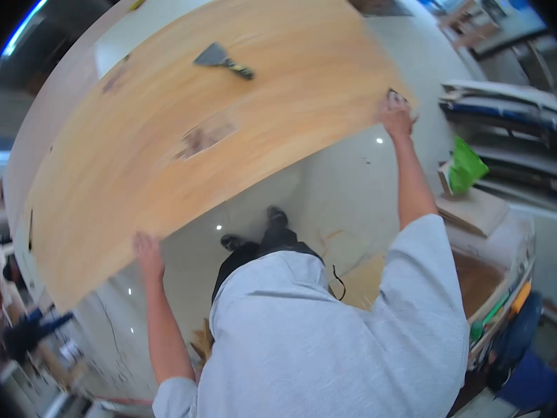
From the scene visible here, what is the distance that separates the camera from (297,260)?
0.510m

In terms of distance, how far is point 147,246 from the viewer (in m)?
0.520

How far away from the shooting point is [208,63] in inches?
19.05

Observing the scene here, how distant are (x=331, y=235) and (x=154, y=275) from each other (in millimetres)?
1140

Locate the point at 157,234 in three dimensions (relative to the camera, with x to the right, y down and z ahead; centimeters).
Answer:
(-34.3, 6.7, 53.2)

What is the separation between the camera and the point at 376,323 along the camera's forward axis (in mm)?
204

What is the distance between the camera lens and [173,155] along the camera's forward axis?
53.0 cm

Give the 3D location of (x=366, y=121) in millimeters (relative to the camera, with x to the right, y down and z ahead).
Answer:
(241, -243, 518)

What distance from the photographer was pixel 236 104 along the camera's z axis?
50.7 cm

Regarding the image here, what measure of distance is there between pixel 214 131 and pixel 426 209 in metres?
0.521

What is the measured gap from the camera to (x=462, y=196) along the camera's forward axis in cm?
100.4

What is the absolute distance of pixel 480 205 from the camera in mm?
875

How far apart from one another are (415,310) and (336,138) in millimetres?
443

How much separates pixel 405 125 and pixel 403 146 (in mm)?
74

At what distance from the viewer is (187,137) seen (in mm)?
524

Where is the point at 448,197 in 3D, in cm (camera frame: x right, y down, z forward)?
(112.8, -9.5, 108.7)
